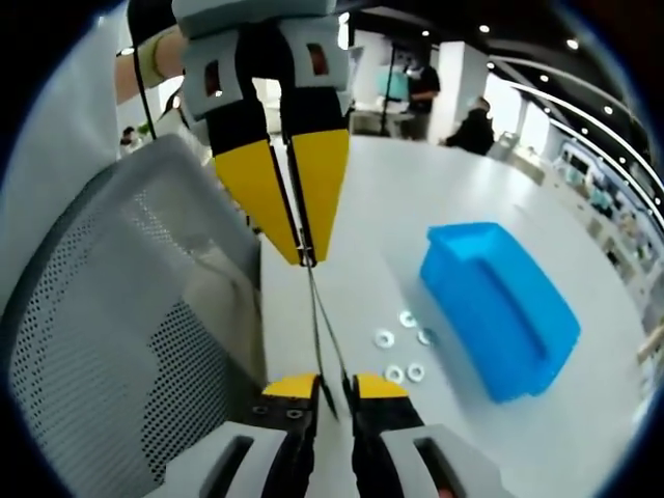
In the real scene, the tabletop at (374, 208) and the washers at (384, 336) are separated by 19.6 cm, point to point.
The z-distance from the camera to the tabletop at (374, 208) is 30.4 cm.
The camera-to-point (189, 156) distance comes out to 15.5 cm.
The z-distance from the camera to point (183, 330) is 13.6 cm.
